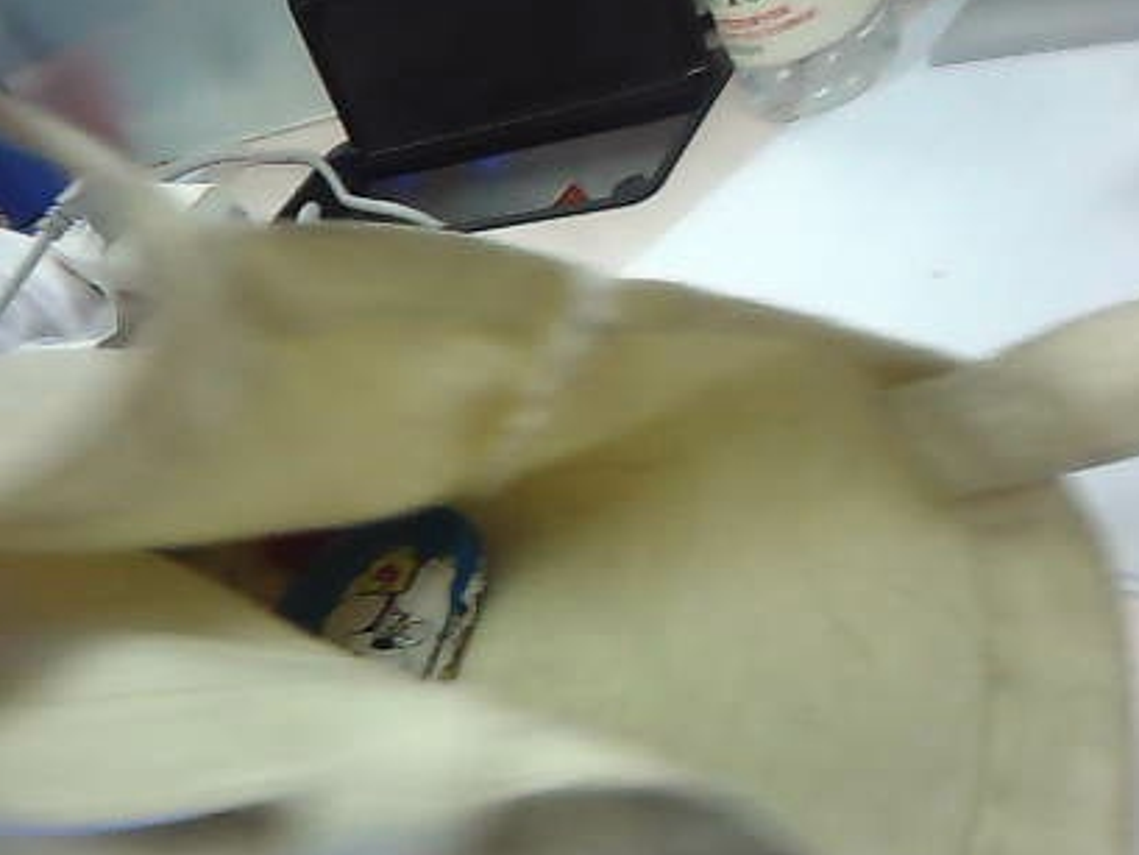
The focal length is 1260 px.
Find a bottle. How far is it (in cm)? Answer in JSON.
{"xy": [800, 12], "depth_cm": 47.9}
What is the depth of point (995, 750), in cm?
26.7
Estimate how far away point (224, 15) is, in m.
0.764
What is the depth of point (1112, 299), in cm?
35.6
